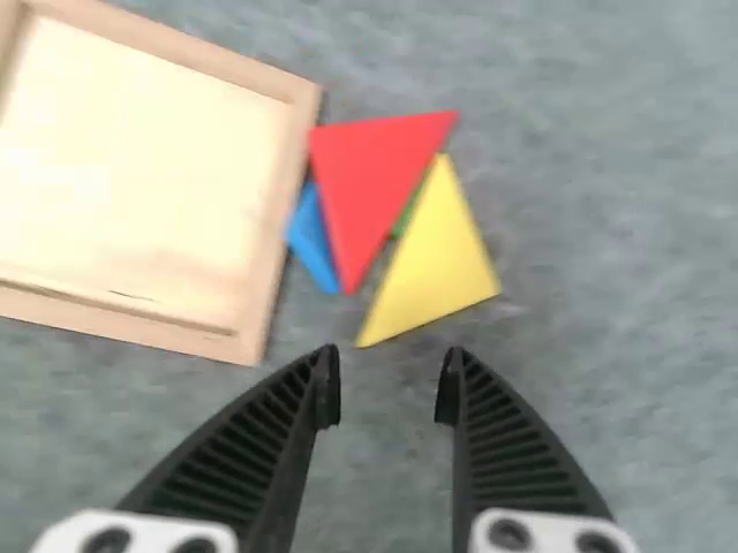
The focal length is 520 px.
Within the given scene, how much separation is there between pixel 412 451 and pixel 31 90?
210 mm

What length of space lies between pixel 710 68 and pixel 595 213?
0.393 feet

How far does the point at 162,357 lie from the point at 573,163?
0.694ft

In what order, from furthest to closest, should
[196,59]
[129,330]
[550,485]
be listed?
[196,59] → [129,330] → [550,485]

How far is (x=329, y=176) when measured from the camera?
21.3 cm

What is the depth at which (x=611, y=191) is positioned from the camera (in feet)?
0.878

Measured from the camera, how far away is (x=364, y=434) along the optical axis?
0.221 m

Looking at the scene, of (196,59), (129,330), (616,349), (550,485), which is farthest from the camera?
(616,349)

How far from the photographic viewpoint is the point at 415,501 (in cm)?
22.4

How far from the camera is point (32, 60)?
202 millimetres

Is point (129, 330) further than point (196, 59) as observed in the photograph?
No

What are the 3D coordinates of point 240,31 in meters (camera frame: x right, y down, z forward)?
(-0.053, -0.102, 0.225)

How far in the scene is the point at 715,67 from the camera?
0.295 m

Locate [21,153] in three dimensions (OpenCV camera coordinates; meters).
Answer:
(-0.128, -0.044, 0.196)

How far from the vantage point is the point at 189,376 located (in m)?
0.206

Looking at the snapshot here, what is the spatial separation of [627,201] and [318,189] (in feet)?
0.534

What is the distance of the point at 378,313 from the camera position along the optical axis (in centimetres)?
22.0

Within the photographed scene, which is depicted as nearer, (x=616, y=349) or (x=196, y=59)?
(x=196, y=59)

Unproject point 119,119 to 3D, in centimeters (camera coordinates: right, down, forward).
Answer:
(-9.6, -6.0, 20.7)

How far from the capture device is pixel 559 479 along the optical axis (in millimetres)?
85

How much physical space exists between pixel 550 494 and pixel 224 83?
199 mm

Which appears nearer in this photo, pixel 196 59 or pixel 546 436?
pixel 546 436
